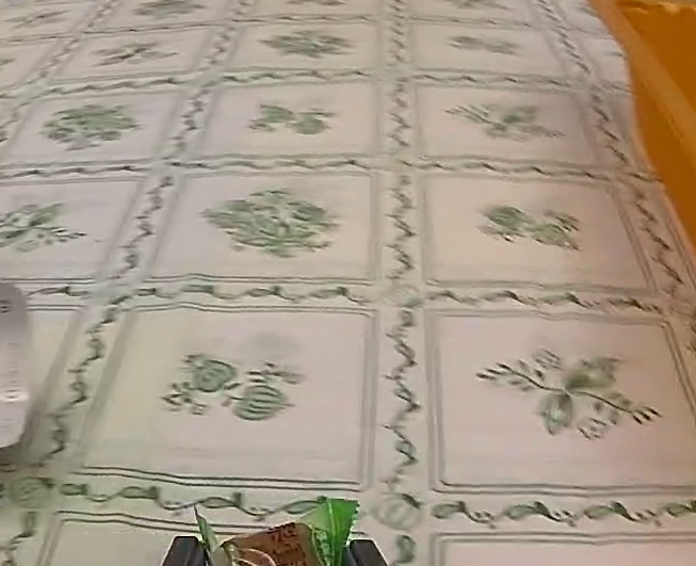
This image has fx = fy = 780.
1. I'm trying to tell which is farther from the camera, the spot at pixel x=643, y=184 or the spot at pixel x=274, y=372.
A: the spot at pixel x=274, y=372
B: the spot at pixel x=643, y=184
B
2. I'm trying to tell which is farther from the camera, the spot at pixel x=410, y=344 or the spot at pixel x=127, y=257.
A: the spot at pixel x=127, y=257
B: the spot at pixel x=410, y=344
A
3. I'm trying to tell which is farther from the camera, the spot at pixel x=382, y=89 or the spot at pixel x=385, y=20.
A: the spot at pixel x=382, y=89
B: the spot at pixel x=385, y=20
B
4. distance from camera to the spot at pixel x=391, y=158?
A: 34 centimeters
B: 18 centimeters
A
